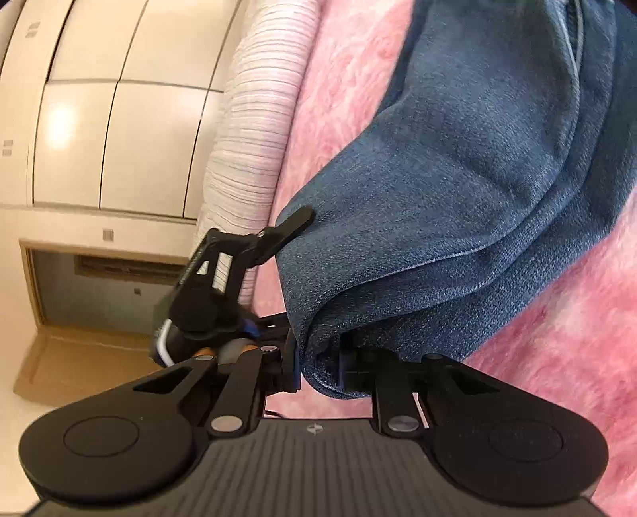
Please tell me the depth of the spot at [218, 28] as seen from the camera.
approximately 1.35 m
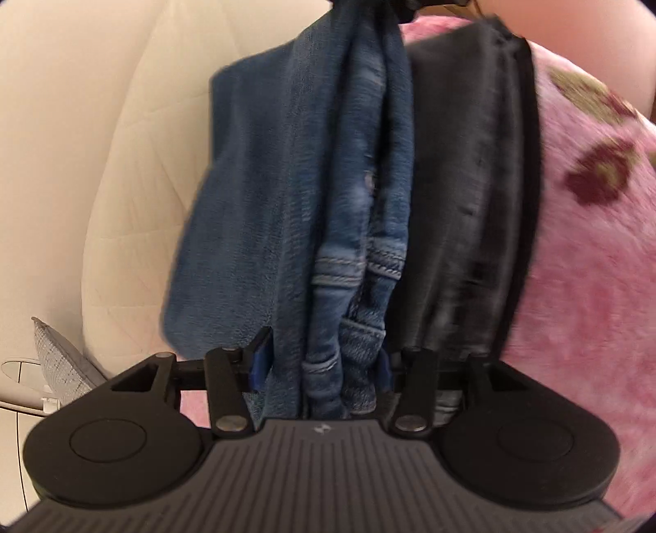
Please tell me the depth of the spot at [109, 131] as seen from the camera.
approximately 0.46 m
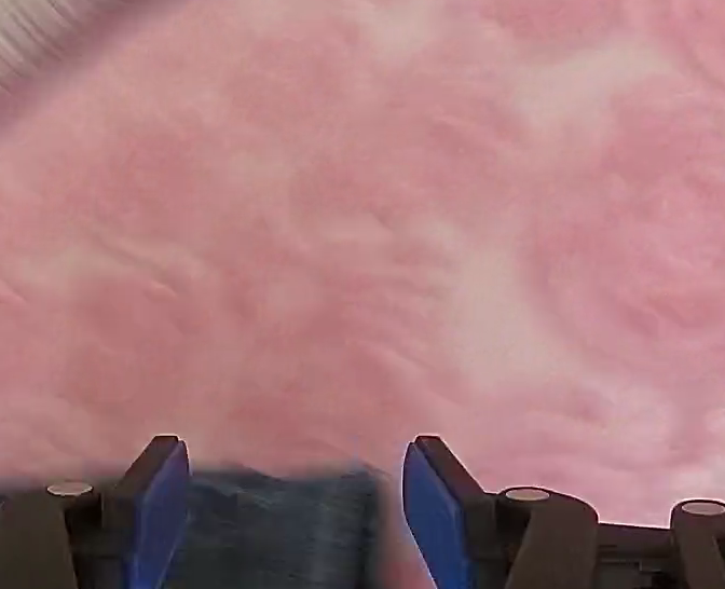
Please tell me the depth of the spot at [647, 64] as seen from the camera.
approximately 0.34 m
